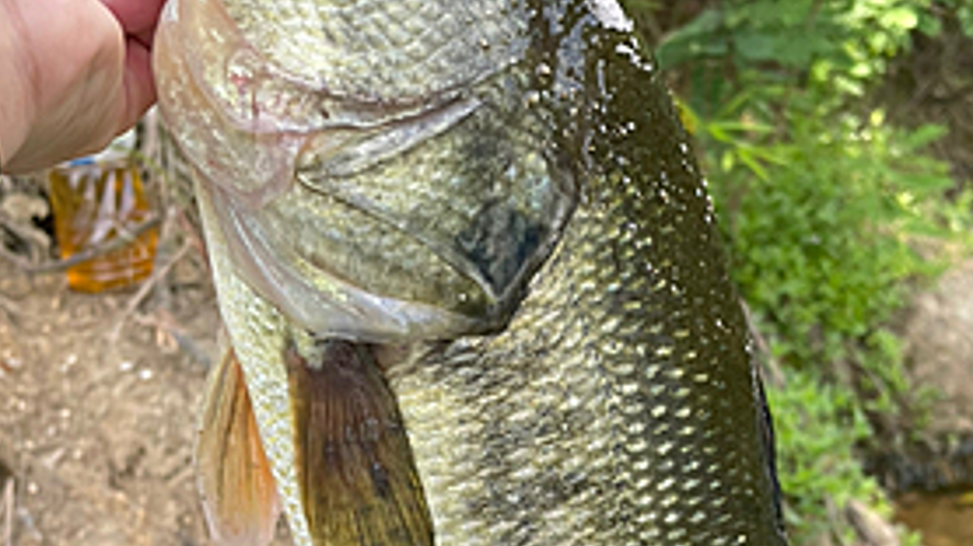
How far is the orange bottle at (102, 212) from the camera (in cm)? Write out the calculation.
Opposite edges: (86, 157), (122, 289)
Actual span ≈ 7.9 cm
Apparent span = √((122 − 86)² + (289 − 157)²) = 137 px
Focal length ≈ 1320 px
Depth = focal length × actual span / apparent span = 1320 × 7.9 / 137 = 76.1 cm
